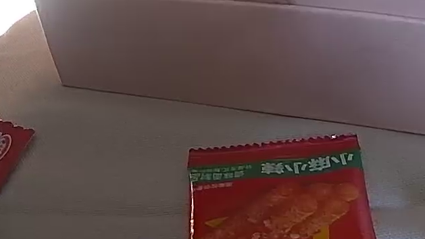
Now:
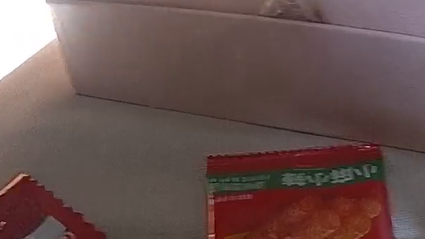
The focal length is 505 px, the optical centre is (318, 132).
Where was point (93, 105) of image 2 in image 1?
[79, 96]
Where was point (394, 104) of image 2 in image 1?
[360, 82]
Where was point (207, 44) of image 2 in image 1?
[184, 30]
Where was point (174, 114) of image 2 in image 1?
[155, 101]
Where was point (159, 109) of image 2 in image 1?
[141, 97]
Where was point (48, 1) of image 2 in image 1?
out of view
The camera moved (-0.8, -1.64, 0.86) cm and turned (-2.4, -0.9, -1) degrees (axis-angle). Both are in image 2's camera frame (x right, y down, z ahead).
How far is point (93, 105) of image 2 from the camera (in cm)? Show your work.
Same point in image 1: (79, 96)
Lens distortion: too large to triangulate
Depth ≈ 21.2 cm
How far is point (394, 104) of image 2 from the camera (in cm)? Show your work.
Same point in image 1: (360, 82)
Lens distortion: small
Corrected for the turn = (360, 82) rotated by (2.4, 0.9, 1) degrees = (369, 61)
Shift in y = 61 − 104 = -43 px
Pixels from centre = 61 − 132 = -71 px
Depth = (focal length × move down − pixels from centre × move ahead) ÷ shift = (505 × (-1.64) − (-71) × 0.86) ÷ (-43) = (-828.2 − (-61.06)) ÷ (-43) = -767.14 ÷ (-43) = 17.8 cm
